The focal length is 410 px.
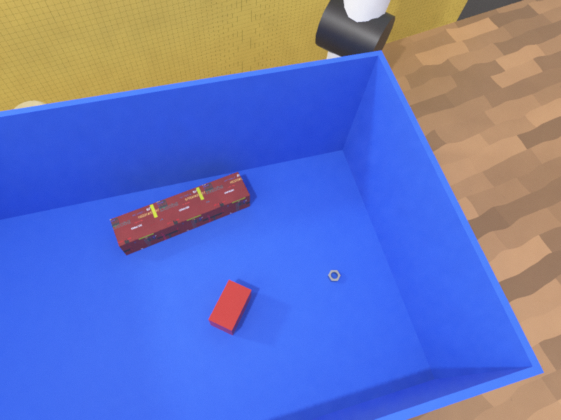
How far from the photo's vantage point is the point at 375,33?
1.937ft

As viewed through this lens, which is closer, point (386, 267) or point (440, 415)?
point (440, 415)

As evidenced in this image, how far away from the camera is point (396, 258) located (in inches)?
23.83

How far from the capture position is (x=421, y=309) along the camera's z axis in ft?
1.848

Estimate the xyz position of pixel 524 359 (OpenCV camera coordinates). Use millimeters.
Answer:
(227, 139, 385)

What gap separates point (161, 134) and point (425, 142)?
13.04 inches

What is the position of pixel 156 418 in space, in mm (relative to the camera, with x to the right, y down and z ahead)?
(-157, 266, 526)

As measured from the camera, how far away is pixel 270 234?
645 mm

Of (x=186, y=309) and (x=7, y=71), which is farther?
(x=7, y=71)

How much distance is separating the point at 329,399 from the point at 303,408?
37 mm

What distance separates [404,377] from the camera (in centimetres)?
57.0

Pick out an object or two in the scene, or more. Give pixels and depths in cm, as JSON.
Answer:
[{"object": "block", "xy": [230, 307], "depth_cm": 55.0}, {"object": "box", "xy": [180, 213], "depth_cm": 60.4}]

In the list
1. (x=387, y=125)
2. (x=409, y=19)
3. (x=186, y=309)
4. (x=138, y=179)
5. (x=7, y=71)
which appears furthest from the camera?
(x=409, y=19)

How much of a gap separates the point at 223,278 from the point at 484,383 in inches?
14.31

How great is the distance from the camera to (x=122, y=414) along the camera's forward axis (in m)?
0.526

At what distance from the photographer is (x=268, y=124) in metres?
0.595

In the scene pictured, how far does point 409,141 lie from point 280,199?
243 mm

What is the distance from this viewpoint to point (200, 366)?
0.556 metres
